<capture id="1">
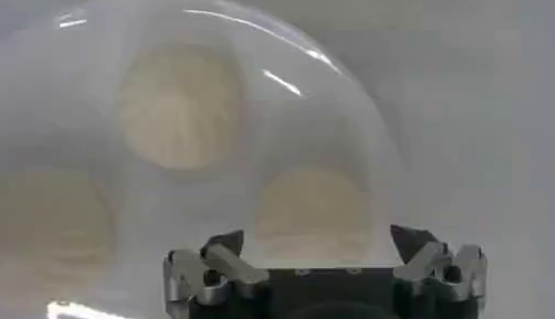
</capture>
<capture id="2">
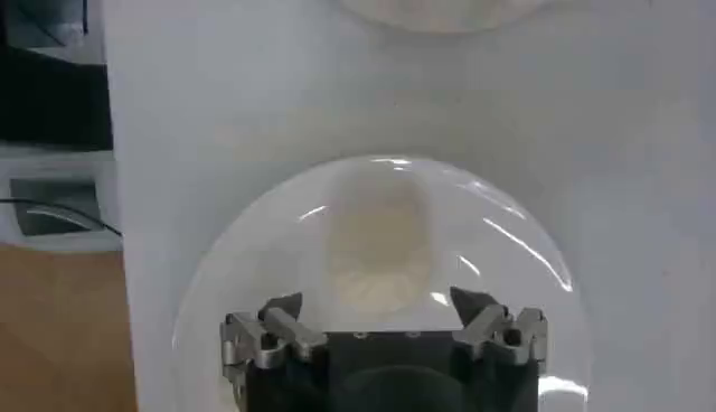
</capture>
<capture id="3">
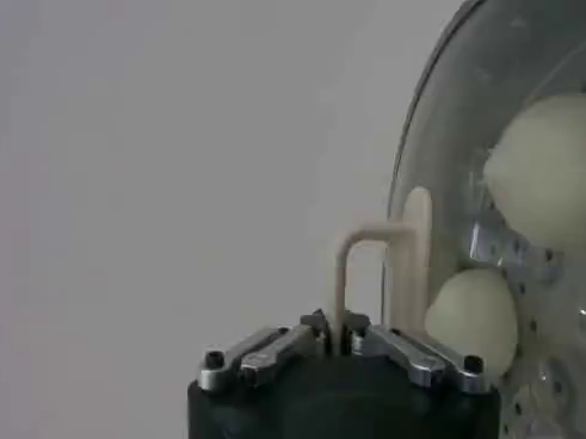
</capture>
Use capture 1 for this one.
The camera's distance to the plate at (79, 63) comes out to 9.4 inches.
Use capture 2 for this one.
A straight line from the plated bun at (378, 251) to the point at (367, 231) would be 0.7 inches long.
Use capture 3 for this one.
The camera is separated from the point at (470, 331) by 9.7 inches.
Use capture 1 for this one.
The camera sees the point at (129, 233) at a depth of 9.8 inches.
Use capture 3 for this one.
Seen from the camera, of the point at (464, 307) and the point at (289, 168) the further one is the point at (289, 168).
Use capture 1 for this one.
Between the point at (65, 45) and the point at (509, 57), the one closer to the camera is the point at (65, 45).
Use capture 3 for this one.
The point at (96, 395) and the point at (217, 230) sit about 10.0 inches from each other.
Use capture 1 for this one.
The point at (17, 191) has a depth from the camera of 9.4 inches.
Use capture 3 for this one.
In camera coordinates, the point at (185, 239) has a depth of 19.5 inches.
